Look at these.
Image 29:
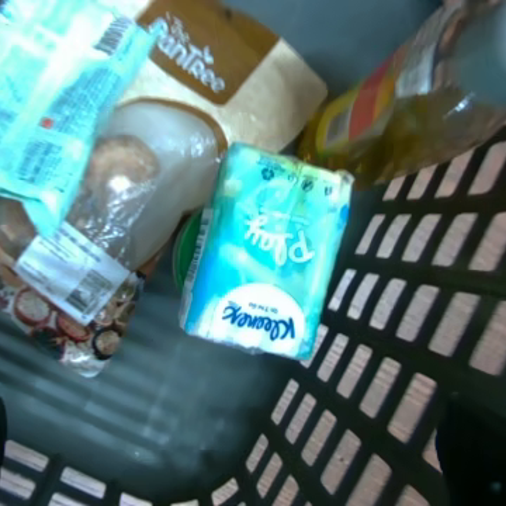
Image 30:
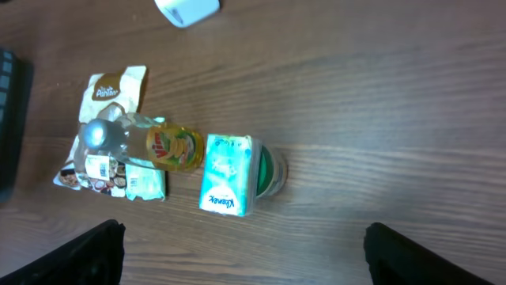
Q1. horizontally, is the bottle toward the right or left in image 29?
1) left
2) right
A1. 2

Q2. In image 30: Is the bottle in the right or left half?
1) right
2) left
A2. 2

